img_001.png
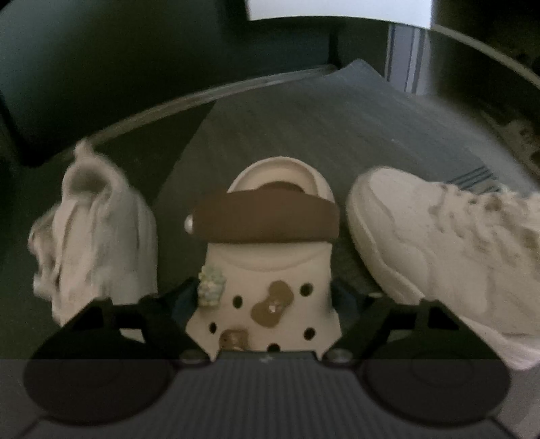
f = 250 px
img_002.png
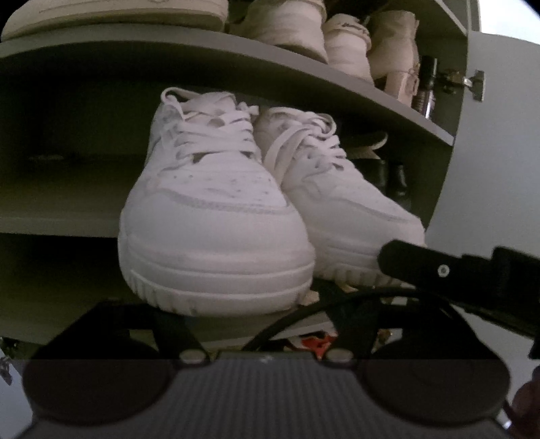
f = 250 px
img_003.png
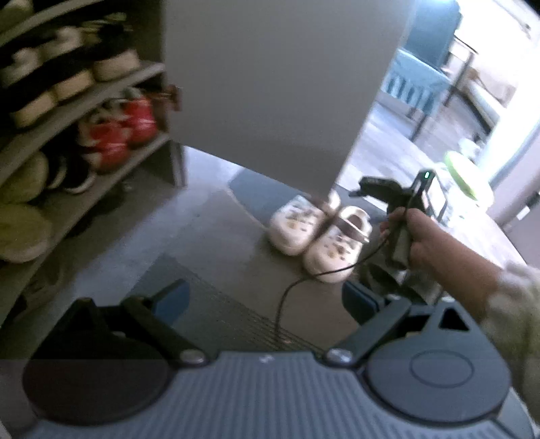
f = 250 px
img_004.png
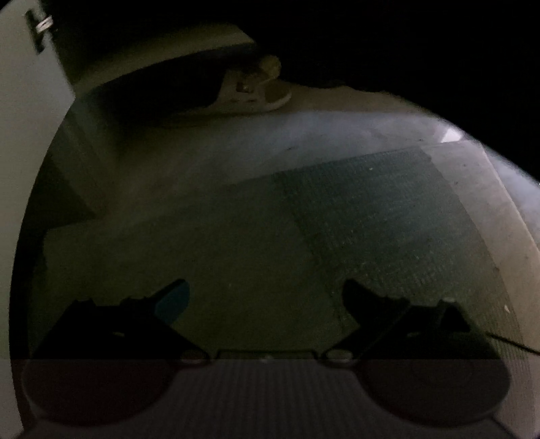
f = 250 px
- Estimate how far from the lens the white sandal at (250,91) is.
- 17.0 inches
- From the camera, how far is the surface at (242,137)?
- 16.7 inches
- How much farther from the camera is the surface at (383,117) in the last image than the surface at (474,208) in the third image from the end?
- 7.5 inches
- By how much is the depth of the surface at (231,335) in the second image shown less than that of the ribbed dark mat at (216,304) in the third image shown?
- 6.7 inches
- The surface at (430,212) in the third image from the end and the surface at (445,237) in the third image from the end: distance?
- 2.0 inches
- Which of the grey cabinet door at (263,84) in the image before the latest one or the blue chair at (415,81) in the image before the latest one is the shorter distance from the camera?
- the grey cabinet door
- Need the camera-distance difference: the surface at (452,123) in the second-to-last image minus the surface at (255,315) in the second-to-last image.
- 41.4 inches
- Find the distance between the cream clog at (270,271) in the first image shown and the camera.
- 4.6 inches
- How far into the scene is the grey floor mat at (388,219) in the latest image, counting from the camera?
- 13.1 inches
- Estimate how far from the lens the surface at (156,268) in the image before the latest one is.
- 21.4 inches
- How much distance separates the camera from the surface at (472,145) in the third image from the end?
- 10.6 inches
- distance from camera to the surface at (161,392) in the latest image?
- 1.8 inches
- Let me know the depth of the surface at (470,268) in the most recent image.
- 11.3 inches
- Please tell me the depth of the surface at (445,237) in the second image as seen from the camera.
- 12.9 inches
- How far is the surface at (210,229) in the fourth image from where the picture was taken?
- 12.9 inches
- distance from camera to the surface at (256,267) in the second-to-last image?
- 23.1 inches
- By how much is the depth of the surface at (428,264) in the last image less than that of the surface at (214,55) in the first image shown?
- 6.3 inches
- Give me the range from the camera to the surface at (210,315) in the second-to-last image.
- 19.8 inches
